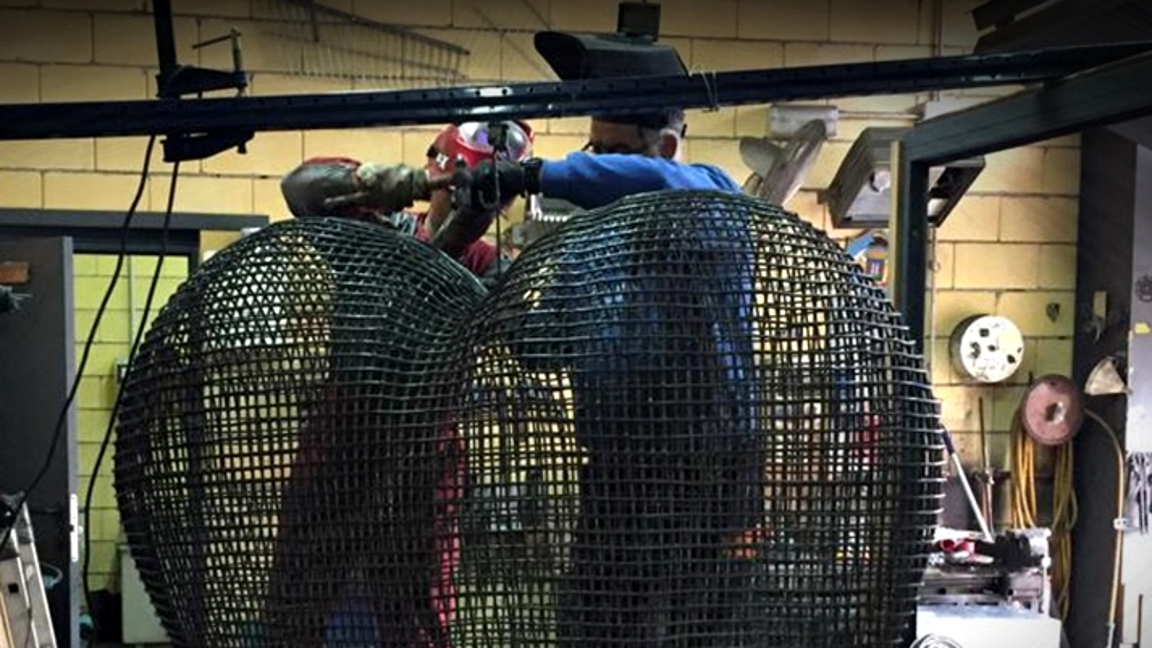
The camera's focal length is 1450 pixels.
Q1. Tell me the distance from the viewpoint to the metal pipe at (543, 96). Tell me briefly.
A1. That's 342 centimeters.

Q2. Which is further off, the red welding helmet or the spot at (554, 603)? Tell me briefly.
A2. I'd go with the red welding helmet.

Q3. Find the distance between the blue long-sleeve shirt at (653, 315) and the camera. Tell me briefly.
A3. Estimated at 251 centimeters.

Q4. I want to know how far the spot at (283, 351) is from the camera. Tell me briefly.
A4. It's 261 centimeters away.

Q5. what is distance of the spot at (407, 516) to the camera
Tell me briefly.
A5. The depth is 254 centimeters.

